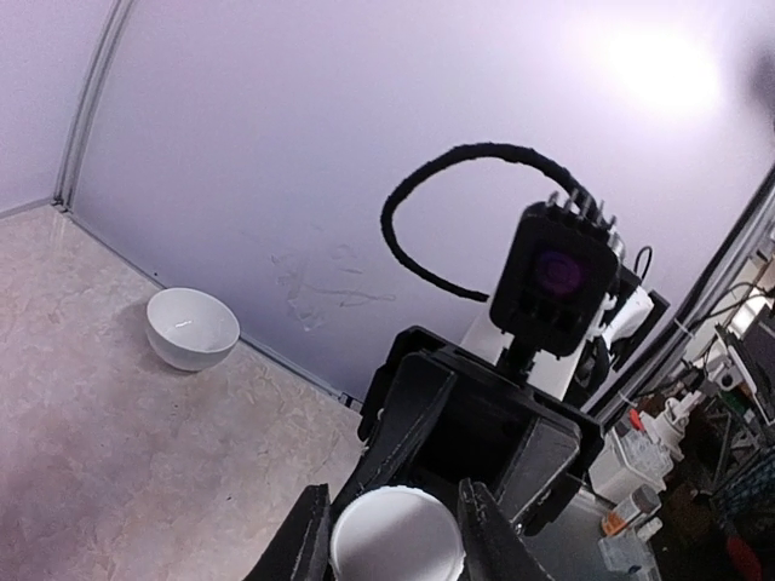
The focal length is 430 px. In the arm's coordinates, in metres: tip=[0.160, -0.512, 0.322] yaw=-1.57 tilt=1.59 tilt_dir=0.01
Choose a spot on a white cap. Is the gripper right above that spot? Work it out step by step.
White cap: at (396, 535)
Going straight down, the gripper lands at: (394, 502)
Gap right in the picture: about -0.002 m
Gap up in the picture: about -0.012 m
Picture right, in the arm's axes = (cos(yaw), sin(yaw)) = (cos(-1.57), sin(-1.57)) = (0.001, -1.000)
Picture up, in the arm's axes = (-sin(yaw), cos(yaw)) = (1.000, 0.001)
Move = gap right * picture right + gap up * picture up = -0.002 * (0.001, -1.000) + (-0.012) * (1.000, 0.001) = (-0.012, 0.002) m
Goal = tip + move = (0.160, -0.512) + (-0.012, 0.002) = (0.148, -0.510) m
Length of the move = sqrt((-0.012)^2 + 0.002^2) = 0.012 m
Lined up (within 0.02 m)? 0.012 < 0.02, so yes
